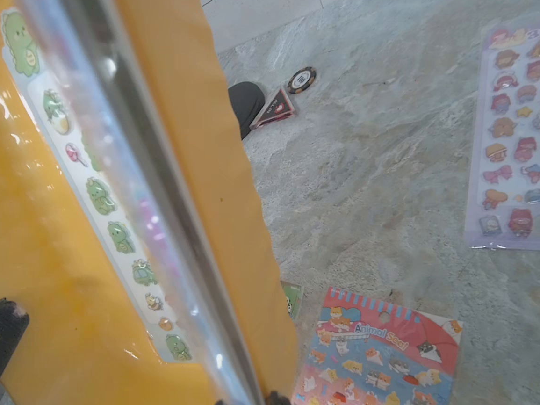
Is the spot at pixel 356,249 further away from the camera than the spot at pixel 84,378?
[A] No [B] Yes
Answer: [B]
Is the spot at pixel 358,59 further away from the camera than the spot at pixel 298,377?
[A] No [B] Yes
Answer: [B]
Is the spot at pixel 323,191 further away from the camera than the spot at pixel 385,228?
[A] No [B] Yes
Answer: [B]
In three-dimensional space, how far apart are the spot at pixel 358,59 and the spot at pixel 356,249?
[A] 120 mm [B] 232 mm
Answer: [B]
